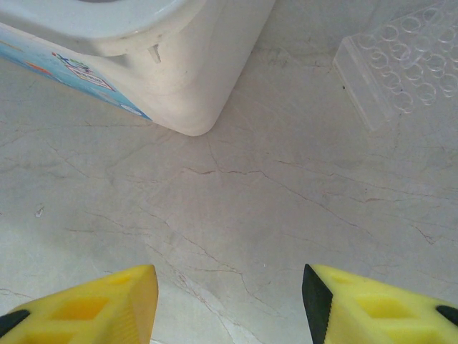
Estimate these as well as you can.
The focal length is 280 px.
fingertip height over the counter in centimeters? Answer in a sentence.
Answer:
The fingertips are 14.3cm off the counter.
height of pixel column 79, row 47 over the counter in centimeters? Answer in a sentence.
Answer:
Measured up from the counter, pixel column 79, row 47 is at 16.7cm.
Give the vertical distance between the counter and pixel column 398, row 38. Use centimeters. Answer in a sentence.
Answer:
Relative to the counter, the height of pixel column 398, row 38 is 2.7cm.
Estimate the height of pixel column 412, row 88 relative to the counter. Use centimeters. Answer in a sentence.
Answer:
Pixel column 412, row 88 is 1.5cm above the counter.
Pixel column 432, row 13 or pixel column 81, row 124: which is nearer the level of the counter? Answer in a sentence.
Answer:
The one that's lower is pixel column 81, row 124.
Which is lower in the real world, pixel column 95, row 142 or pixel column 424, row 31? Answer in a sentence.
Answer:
Of pixel column 95, row 142 and pixel column 424, row 31, pixel column 95, row 142 is lower.
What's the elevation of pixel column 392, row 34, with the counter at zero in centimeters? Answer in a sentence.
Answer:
Measured up from the counter, pixel column 392, row 34 is at 2.7cm.
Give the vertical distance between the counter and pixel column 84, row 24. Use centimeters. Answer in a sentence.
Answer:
Measured up from the counter, pixel column 84, row 24 is at 17.2cm.
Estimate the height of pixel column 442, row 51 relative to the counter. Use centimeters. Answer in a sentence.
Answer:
Measured up from the counter, pixel column 442, row 51 is at 3.1cm.
